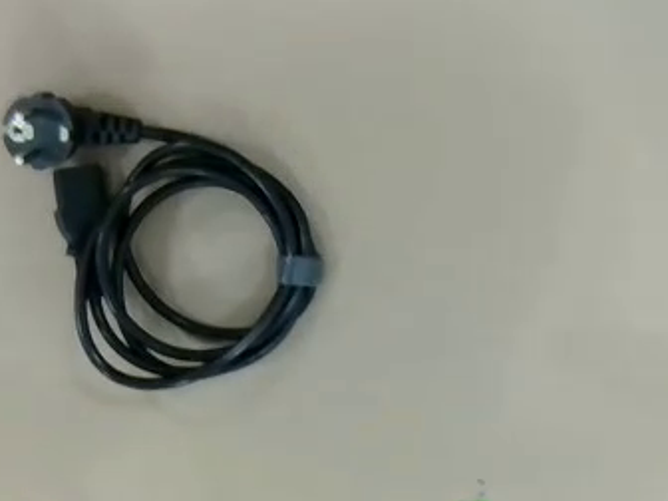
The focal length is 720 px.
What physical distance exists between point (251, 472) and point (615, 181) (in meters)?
0.235

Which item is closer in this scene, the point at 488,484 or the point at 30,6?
the point at 30,6

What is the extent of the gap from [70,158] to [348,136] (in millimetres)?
129

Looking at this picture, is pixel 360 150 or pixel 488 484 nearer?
pixel 360 150

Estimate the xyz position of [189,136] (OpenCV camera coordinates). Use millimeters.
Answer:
(-65, -54, 326)

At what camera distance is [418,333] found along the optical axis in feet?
1.137

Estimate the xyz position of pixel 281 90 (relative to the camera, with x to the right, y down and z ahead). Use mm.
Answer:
(-23, -75, 332)

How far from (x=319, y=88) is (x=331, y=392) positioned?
0.481ft

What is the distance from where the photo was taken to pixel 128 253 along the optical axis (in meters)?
0.333

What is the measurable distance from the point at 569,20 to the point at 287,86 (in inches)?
5.55

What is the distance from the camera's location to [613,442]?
13.96 inches

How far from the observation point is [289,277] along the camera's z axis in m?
0.323

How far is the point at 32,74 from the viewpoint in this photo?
32.9 cm

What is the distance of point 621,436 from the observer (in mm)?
354

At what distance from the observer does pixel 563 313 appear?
1.135ft

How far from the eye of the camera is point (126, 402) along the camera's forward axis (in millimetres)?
350

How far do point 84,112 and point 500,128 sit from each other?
7.67 inches

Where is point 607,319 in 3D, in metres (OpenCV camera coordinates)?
(0.139, 0.032, 0.346)

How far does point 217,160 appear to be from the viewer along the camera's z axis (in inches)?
12.88

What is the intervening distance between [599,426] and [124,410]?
0.814 feet
